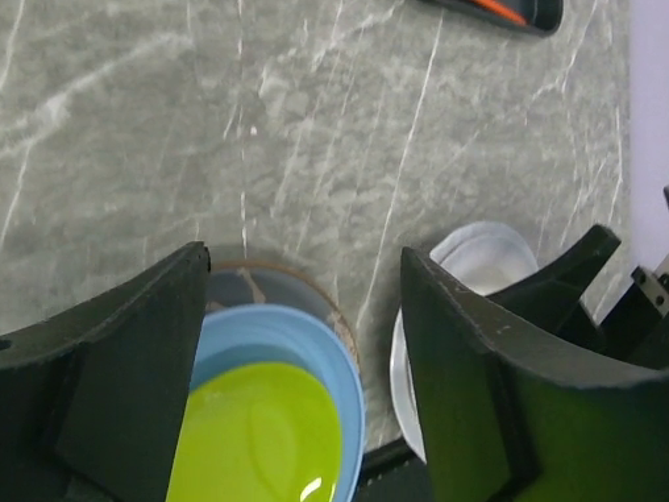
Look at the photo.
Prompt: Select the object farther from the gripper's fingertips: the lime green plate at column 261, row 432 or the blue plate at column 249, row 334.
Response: the lime green plate

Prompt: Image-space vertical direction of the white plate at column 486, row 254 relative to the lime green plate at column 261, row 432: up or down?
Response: up

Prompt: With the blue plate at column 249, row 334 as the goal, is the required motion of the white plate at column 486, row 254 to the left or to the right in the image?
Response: left

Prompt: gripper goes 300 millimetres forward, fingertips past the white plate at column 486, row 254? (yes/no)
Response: yes

